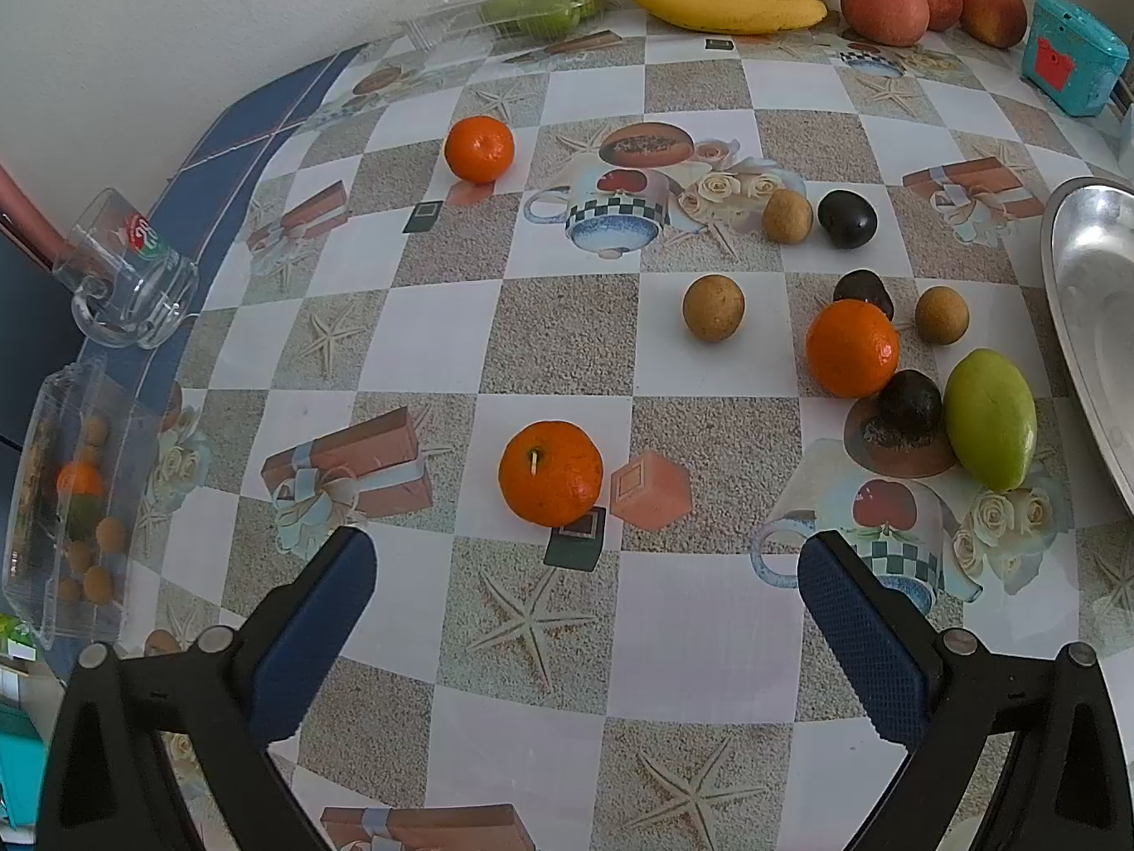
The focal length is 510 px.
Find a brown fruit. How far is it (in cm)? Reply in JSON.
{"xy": [714, 301], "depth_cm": 19.2}
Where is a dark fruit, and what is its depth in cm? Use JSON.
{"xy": [847, 215], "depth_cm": 20.1}
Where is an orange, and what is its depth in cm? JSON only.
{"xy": [852, 346], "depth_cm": 16.4}
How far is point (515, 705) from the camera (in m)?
0.160
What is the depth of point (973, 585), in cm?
14.1
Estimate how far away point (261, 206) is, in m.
0.335
